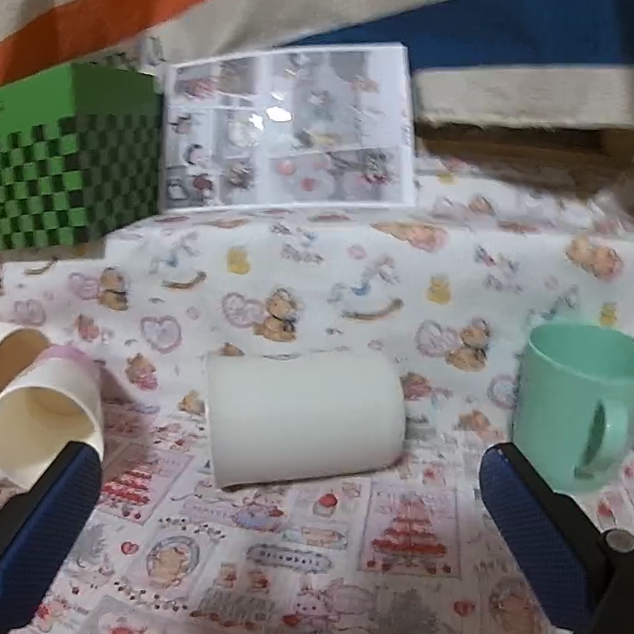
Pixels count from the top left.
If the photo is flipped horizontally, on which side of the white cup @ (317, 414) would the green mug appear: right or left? left
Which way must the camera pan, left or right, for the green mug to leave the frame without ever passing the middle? left
